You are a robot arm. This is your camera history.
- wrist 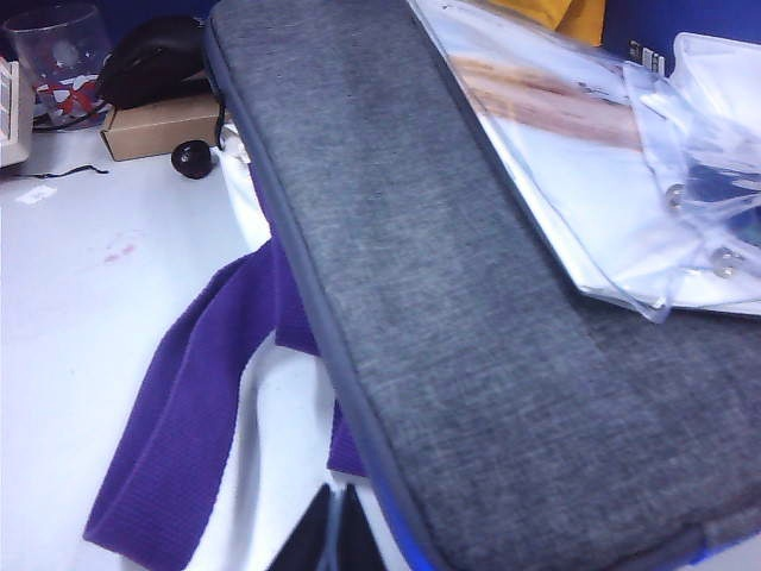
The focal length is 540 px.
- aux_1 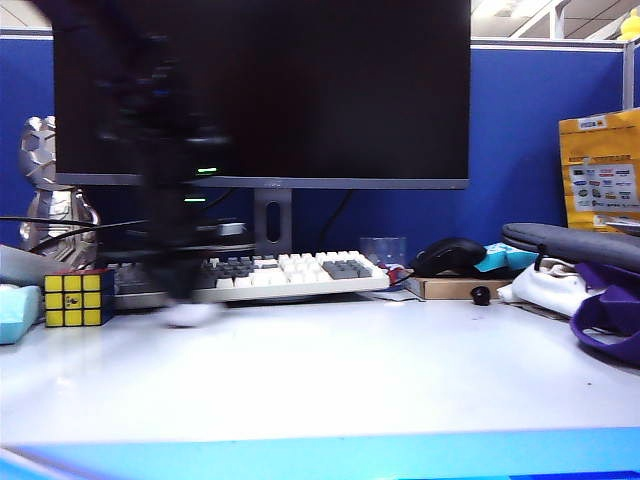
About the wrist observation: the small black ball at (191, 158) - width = 0.030 metres
